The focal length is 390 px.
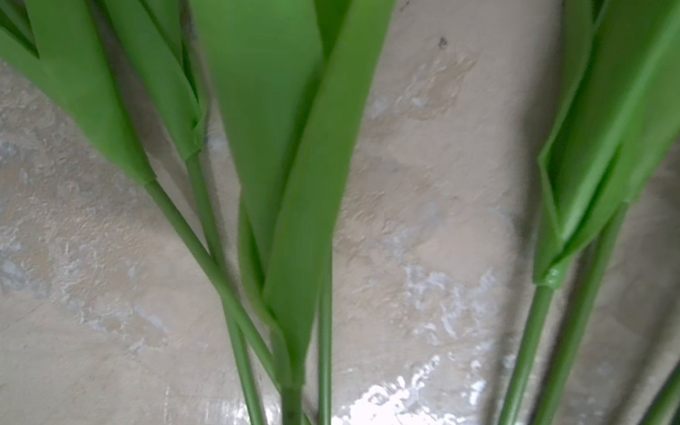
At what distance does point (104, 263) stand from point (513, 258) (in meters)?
0.15

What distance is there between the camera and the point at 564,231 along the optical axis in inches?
4.77

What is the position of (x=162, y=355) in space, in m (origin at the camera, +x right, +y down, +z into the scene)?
(-0.069, 0.051, 0.140)

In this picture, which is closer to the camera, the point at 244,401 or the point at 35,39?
the point at 35,39

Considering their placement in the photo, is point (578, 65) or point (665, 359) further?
point (665, 359)

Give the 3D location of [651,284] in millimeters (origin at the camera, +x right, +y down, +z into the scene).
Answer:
(99, 23, 140)

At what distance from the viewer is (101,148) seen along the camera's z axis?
0.12 meters

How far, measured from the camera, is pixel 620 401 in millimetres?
144

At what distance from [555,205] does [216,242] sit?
10.6 centimetres

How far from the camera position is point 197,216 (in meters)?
0.14

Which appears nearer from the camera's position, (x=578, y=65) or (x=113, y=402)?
(x=578, y=65)

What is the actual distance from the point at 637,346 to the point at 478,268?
57 millimetres

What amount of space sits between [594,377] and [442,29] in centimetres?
12.0

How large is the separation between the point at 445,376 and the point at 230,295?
82 millimetres

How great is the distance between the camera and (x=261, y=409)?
0.14 meters

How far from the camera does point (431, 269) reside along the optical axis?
138 millimetres

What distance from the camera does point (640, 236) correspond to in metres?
0.14

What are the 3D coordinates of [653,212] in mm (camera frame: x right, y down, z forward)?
(97, 1, 137)

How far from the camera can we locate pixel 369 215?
136mm

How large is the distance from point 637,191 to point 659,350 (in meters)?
0.05

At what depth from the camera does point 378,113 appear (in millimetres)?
132
